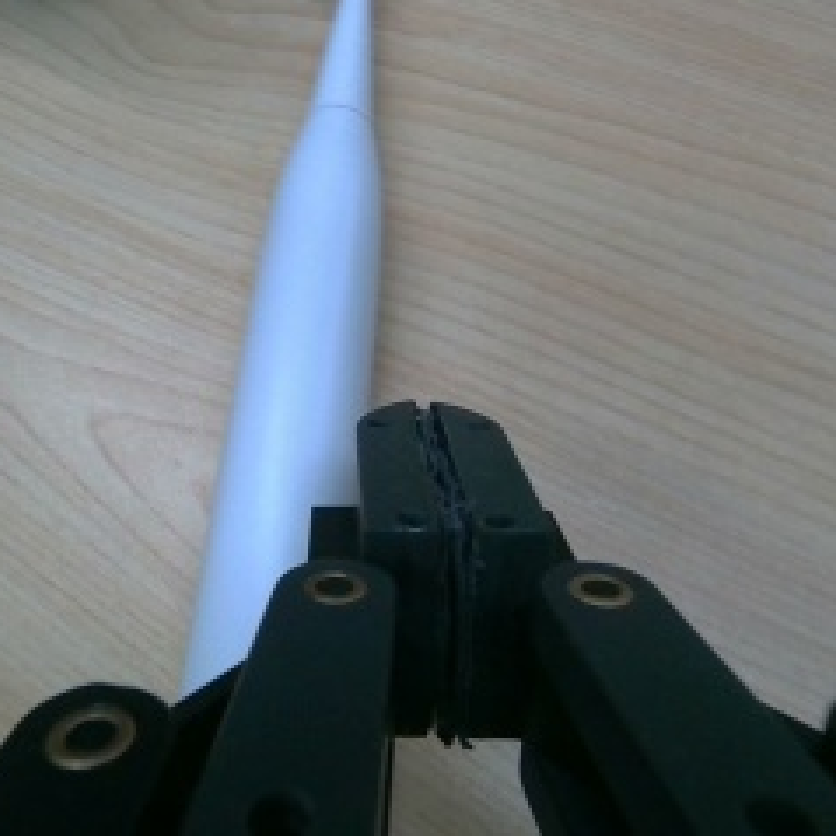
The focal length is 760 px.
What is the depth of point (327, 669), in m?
0.060
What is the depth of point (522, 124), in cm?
18.1
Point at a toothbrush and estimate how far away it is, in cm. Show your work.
Position in the image: (302, 400)
Opposite edges: (247, 339), (368, 361)
Apparent span = √((368 - 247)² + (361 - 339)²) = 123 px
Physical span ≈ 2.3 cm
Depth = focal length × physical span / apparent span = 760 × 2.3 / 123 = 14.2 cm
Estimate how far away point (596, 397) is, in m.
0.148
